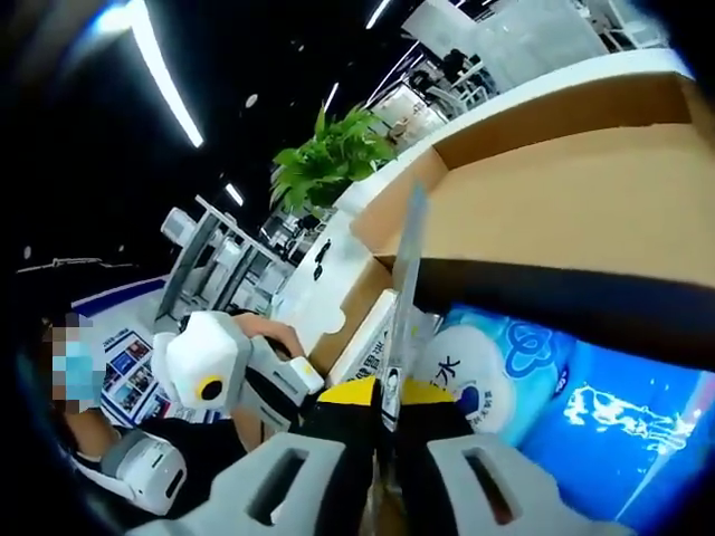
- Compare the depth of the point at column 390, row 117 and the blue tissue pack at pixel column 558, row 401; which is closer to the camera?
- Going with the blue tissue pack at pixel column 558, row 401.
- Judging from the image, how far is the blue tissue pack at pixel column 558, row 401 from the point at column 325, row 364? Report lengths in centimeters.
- Straight line: 19.8 cm.
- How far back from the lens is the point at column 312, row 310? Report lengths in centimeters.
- Somewhere near 65.1 cm.
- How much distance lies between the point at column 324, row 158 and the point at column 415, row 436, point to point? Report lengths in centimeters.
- Straight line: 59.2 cm.
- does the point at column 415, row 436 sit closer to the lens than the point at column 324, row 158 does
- yes
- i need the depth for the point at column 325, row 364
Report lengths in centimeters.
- About 21.4 cm.
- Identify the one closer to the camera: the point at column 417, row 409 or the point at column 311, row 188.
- The point at column 417, row 409, it seems.
